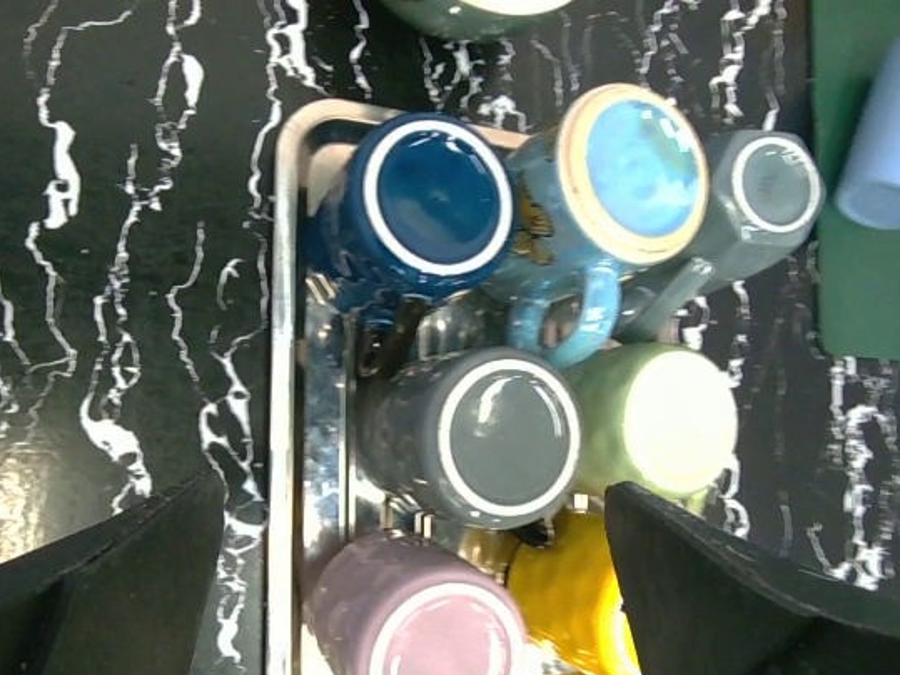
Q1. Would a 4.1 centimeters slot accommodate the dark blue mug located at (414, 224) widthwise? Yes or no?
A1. no

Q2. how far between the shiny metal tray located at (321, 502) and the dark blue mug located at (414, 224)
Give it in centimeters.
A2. 15.3

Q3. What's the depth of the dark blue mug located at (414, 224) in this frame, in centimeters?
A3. 28.5

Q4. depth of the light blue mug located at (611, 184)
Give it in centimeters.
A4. 28.7

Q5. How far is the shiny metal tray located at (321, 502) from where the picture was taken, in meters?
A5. 0.348

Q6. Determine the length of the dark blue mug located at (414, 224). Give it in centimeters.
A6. 11.3

